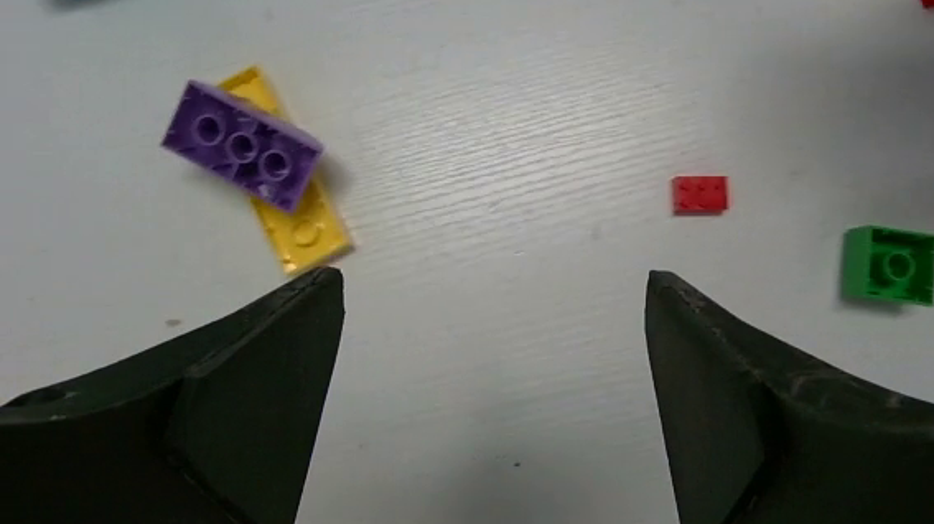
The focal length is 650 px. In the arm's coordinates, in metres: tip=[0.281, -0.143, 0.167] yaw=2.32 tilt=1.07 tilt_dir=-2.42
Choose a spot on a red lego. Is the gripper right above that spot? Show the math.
Red lego: pixel (697, 193)
Going straight down, the gripper lands at: (487, 305)
Offset right in the image: about 0.097 m
Offset up in the image: about 0.051 m
Image right, in the arm's axes = (cos(yaw), sin(yaw)) = (cos(2.32), sin(2.32)) = (-0.681, 0.732)
Image up, in the arm's axes = (-sin(yaw), cos(yaw)) = (-0.732, -0.681)
Move = offset right * image right + offset up * image up = 0.097 * (-0.681, 0.732) + 0.051 * (-0.732, -0.681) = (-0.103, 0.036) m
Target = tip + move = (0.281, -0.143) + (-0.103, 0.036) = (0.178, -0.107) m
Length of the move = sqrt((-0.103)^2 + 0.036^2) = 0.109 m
Lined up (within 0.02 m)? 0.109 >= 0.02, so no
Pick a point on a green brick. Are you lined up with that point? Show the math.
Green brick: pixel (887, 264)
Going straight down, the gripper lands at: (487, 305)
Offset right in the image: about 0.176 m
Offset up in the image: about 0.018 m
Image right, in the arm's axes = (cos(yaw), sin(yaw)) = (cos(2.32), sin(2.32)) = (-0.681, 0.732)
Image up, in the arm's axes = (-sin(yaw), cos(yaw)) = (-0.732, -0.681)
Move = offset right * image right + offset up * image up = 0.176 * (-0.681, 0.732) + 0.018 * (-0.732, -0.681) = (-0.133, 0.117) m
Target = tip + move = (0.281, -0.143) + (-0.133, 0.117) = (0.148, -0.026) m
Length of the move = sqrt((-0.133)^2 + 0.117^2) = 0.177 m
Lined up (within 0.02 m)? 0.177 >= 0.02, so no
